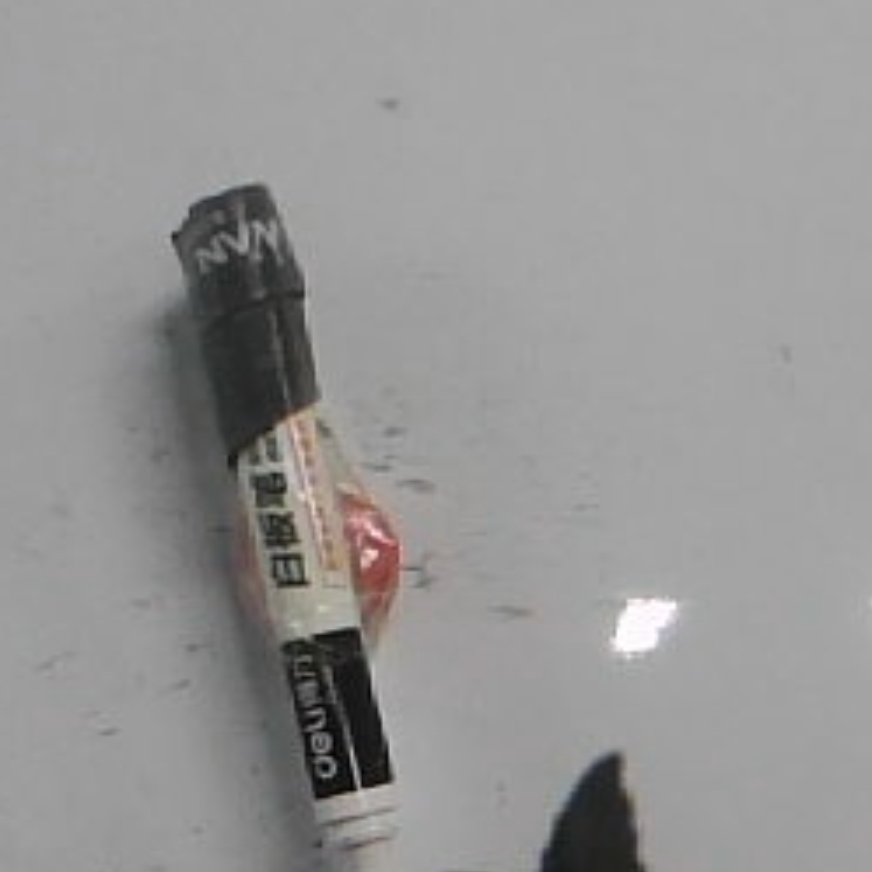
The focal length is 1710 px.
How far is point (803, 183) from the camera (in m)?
0.333
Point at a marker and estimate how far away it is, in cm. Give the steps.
Location: (243, 278)
Edge pixels: (261, 587), (353, 565)
Apparent size = sqrt((353 - 261)^2 + (587 - 565)^2) = 95 px
Real size: about 1.6 cm
Distance = focal length * real size / apparent size = 1710 * 1.6 / 95 = 28.8 cm
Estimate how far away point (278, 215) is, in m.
0.309
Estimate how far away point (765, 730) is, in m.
0.325
